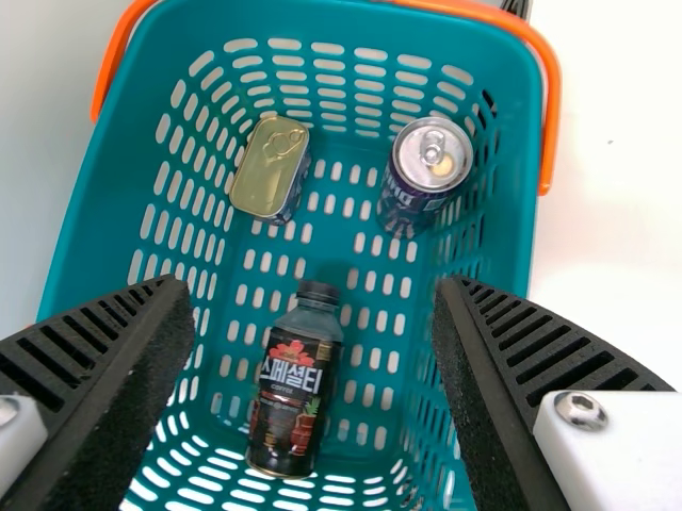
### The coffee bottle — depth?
33.3 cm.

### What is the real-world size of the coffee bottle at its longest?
16.2 cm.

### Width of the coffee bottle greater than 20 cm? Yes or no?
No.

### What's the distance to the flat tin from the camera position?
39.3 cm.

